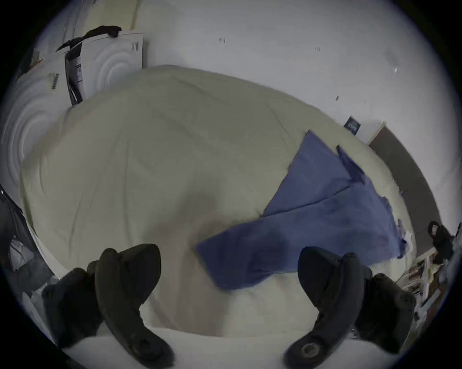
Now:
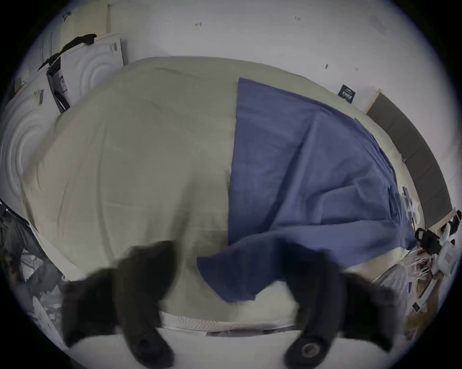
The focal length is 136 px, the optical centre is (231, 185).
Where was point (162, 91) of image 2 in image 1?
[188, 113]
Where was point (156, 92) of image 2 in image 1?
[181, 113]
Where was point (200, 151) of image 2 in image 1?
[236, 198]
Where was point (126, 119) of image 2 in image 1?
[151, 140]
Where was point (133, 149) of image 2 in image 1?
[165, 183]
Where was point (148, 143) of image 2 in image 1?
[181, 179]
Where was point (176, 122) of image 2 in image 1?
[209, 158]
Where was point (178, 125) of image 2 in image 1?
[211, 163]
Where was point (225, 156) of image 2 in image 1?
[257, 205]
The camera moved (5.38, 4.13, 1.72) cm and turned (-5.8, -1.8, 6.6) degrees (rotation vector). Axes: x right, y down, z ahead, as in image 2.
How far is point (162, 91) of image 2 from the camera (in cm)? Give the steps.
Same point in image 1: (188, 113)
Lens distortion: too large to triangulate
Depth by eye ≈ 25.4 cm
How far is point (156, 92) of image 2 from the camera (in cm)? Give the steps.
Same point in image 1: (181, 113)
Lens distortion: too large to triangulate
Depth by eye ≈ 25.0 cm
